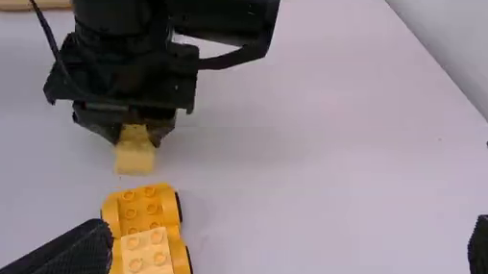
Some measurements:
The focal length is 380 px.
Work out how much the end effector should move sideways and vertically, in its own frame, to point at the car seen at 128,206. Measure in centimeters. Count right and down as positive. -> -13.3, 13.6
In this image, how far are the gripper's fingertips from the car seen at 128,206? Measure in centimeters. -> 25.2
